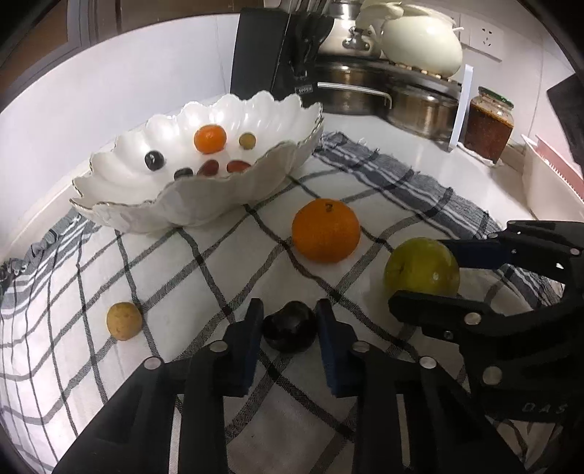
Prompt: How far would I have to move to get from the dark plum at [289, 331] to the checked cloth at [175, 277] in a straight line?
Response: Around 10.0 centimetres.

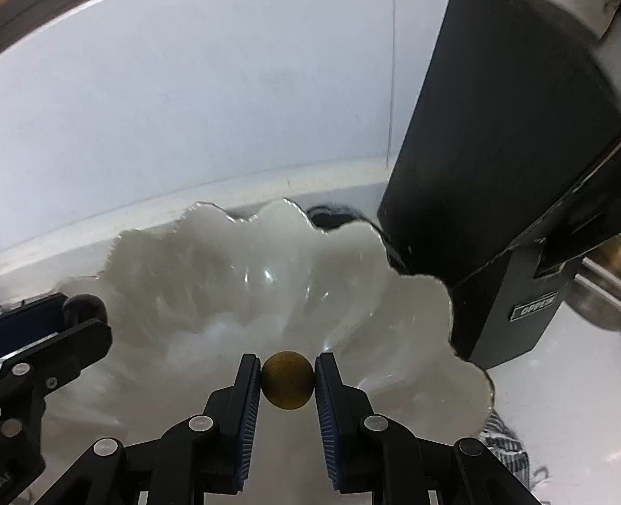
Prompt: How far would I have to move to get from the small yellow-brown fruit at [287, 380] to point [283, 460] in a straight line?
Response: Around 9.2 centimetres.

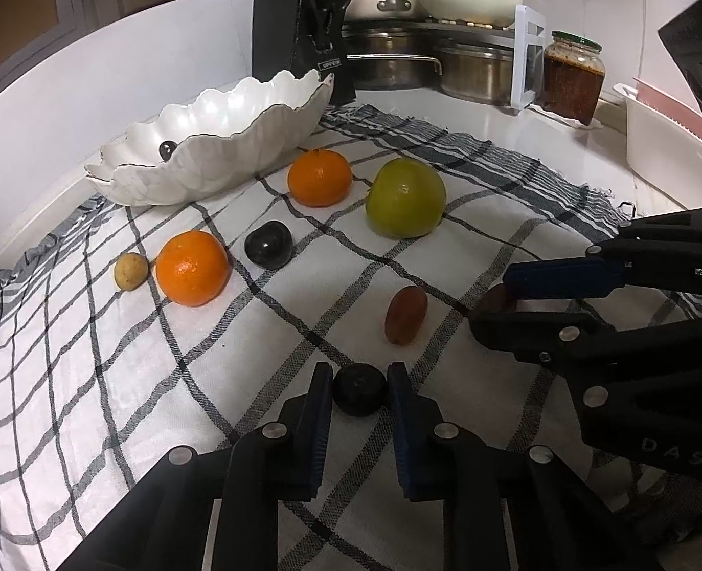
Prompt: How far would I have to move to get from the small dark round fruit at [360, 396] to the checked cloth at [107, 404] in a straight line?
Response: Around 14.5 centimetres.

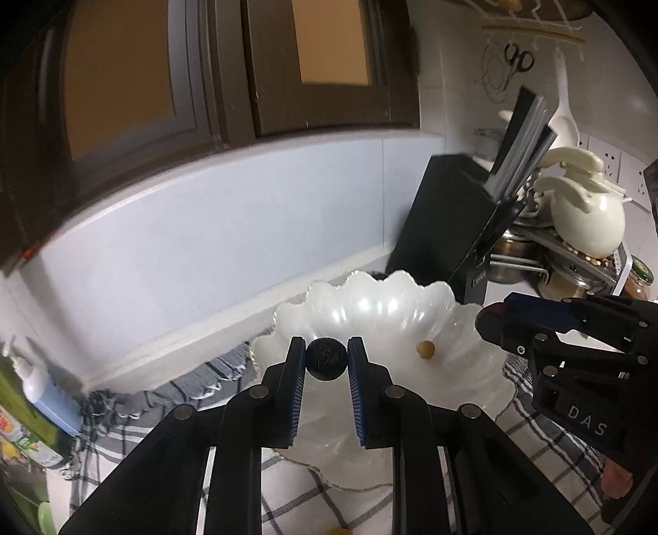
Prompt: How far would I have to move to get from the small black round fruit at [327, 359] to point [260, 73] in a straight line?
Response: Around 36.7 centimetres.

